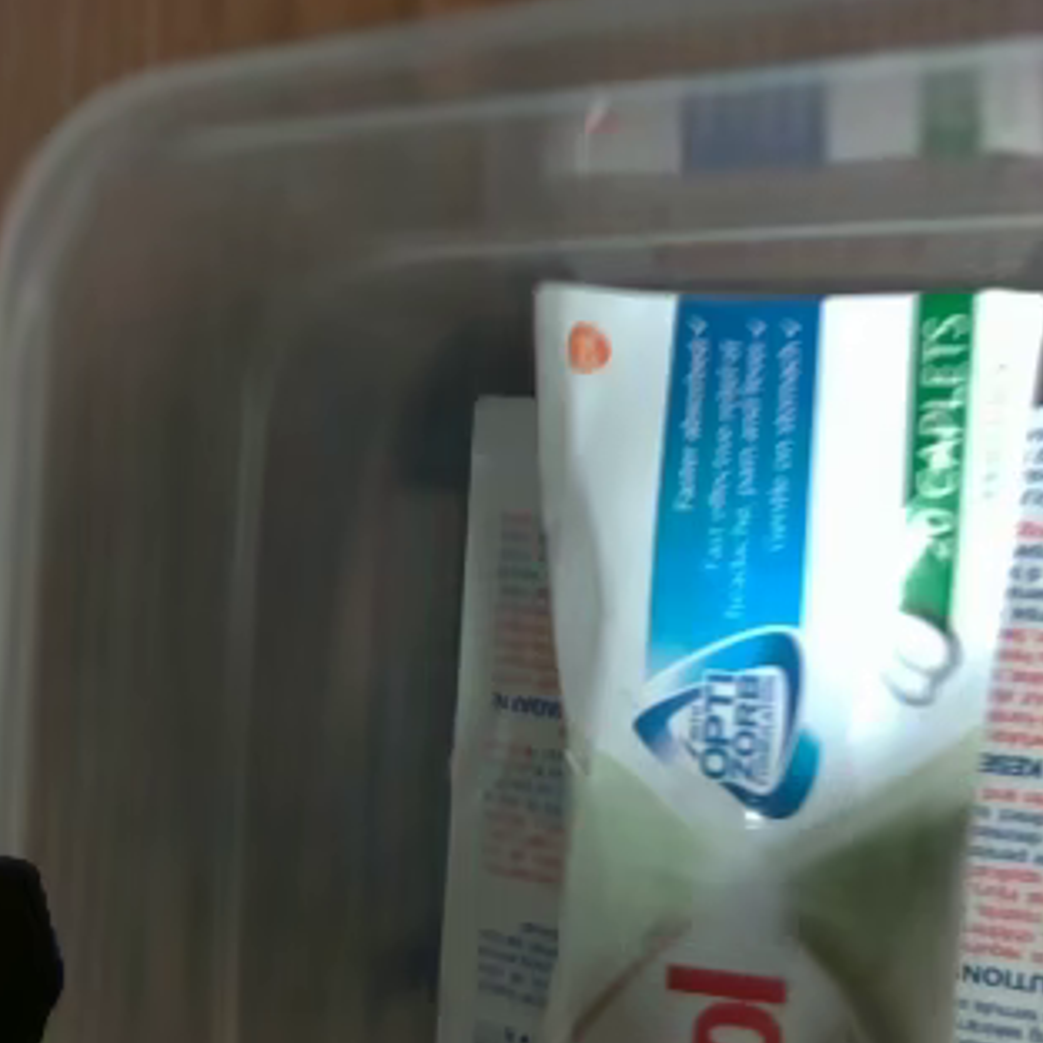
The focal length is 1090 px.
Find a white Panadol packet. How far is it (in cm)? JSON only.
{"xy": [780, 436], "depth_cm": 10.9}
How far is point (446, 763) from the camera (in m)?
0.191
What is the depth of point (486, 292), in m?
0.190
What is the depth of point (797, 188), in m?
0.171
